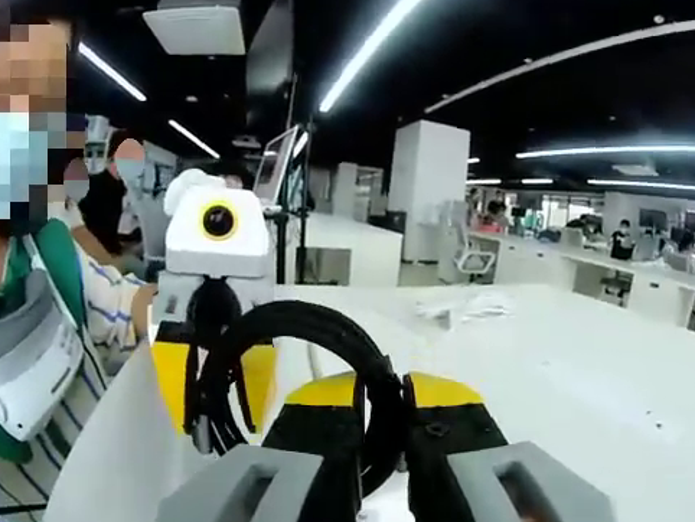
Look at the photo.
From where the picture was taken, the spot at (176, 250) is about 7.7 inches away.
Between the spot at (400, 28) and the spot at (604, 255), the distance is 123.0 inches.
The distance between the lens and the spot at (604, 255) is 87.8 inches.
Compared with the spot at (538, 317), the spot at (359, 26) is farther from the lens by 68.4 inches.
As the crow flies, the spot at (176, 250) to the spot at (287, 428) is 6.7 inches.
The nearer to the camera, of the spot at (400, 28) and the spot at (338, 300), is the spot at (338, 300).
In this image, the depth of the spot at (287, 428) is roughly 2.9 inches.
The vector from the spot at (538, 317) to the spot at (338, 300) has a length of 18.6 inches.
